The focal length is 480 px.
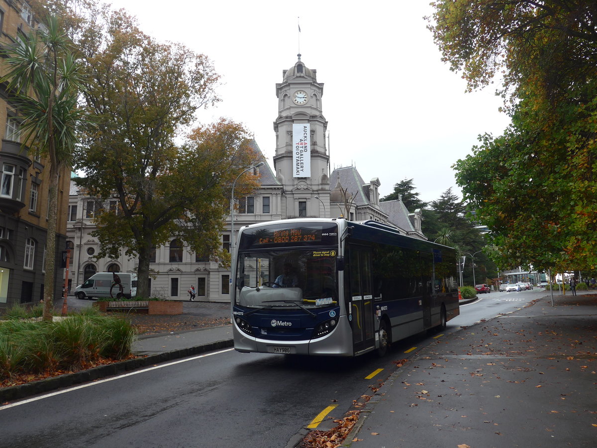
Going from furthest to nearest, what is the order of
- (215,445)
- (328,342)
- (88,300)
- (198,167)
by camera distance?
(88,300)
(198,167)
(328,342)
(215,445)

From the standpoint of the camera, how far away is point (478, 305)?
36.1m

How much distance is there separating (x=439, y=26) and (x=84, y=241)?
171 feet

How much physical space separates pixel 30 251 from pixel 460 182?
26.5 metres

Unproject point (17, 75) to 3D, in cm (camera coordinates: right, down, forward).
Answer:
(-763, -403, 1291)

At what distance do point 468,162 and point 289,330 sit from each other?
12.4 m

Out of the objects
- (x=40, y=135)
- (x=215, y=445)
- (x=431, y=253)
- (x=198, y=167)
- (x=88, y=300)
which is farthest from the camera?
(x=88, y=300)

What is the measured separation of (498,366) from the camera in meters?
9.59

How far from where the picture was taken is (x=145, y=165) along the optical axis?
2706cm

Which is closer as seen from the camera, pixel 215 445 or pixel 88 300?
pixel 215 445

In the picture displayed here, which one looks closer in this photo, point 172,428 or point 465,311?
point 172,428

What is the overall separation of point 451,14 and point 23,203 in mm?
25792

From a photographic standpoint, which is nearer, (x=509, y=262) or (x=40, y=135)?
(x=40, y=135)

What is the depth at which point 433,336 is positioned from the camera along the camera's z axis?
16.0 m

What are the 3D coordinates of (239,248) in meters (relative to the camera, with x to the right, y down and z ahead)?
(-1.30, 0.53, 10.48)

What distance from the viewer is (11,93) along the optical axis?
27.4 metres

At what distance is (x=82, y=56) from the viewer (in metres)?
25.5

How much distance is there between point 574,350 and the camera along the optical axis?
11.6m

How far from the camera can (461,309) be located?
105ft

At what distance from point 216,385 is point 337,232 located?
12.3ft

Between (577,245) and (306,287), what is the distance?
32.4 ft

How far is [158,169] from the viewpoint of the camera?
29.8m

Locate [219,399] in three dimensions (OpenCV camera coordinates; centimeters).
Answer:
(-123, 272, 737)
